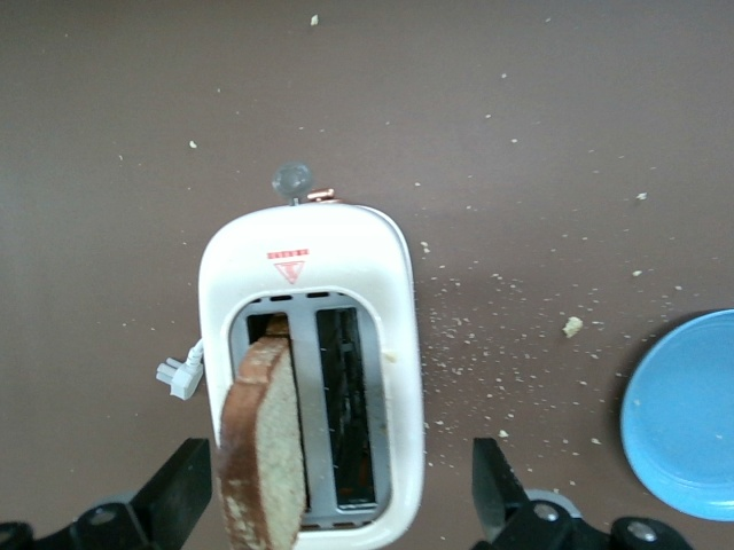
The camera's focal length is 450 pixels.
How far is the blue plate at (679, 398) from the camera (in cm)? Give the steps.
Physical span ≈ 17.0 cm
Edges: (677, 328), (677, 508)
Span in the image = 508 − 328 = 180 px
Distance = focal length × physical span ÷ span in the image = 450 × 17.0 ÷ 180 = 42.5 cm
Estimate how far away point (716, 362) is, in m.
0.401
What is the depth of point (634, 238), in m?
0.399
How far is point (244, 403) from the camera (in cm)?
20.6
